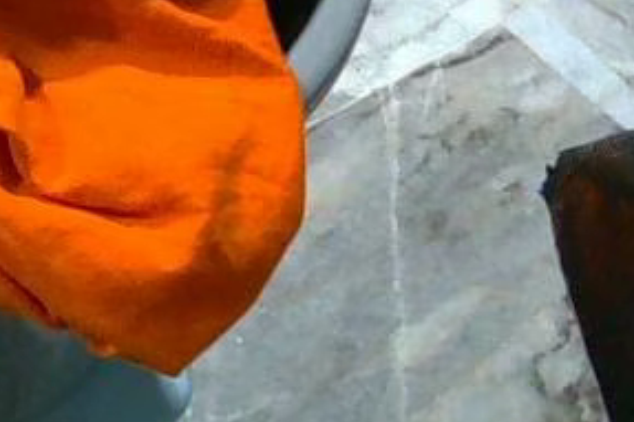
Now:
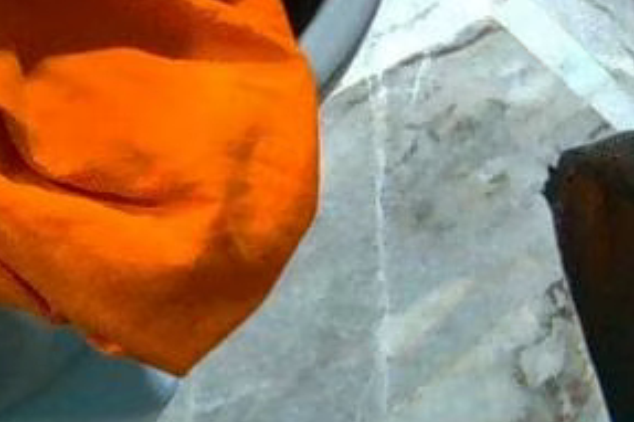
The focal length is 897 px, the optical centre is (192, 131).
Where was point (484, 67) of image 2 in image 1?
[496, 76]
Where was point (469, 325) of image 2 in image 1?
[486, 334]
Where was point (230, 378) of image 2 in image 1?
[248, 391]
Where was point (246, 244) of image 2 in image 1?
[233, 251]
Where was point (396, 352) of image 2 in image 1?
[413, 362]
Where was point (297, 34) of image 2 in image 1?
[285, 49]
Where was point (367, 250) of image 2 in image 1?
[382, 261]
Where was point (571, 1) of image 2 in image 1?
[582, 8]
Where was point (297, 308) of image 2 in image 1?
[313, 319]
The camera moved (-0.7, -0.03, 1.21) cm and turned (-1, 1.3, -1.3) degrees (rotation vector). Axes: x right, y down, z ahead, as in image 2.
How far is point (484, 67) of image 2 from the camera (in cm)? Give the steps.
In image 1: (496, 76)
Lens distortion: small
Without the rotation = (496, 76) rotated by (1, -1.3, 1.3) degrees = (475, 67)
Shift in x = 475 − 484 = -9 px, too small to triangulate
Depth by eye ≈ 107.7 cm
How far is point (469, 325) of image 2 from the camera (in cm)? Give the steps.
In image 1: (486, 334)
Lens distortion: small
Without the rotation = (486, 334) rotated by (1, -1.3, 1.3) degrees = (458, 323)
Shift in x = 458 − 469 = -11 px
Pixels from centre = 458 − 192 = 266 px
Depth = (focal length × move right − pixels from centre × move ahead) / shift = (897 × (-0.7) − 266 × 1.21) / (-11) = (-627.9 − 321.86) / (-11) = -949.76 / (-11) = 86.3 cm
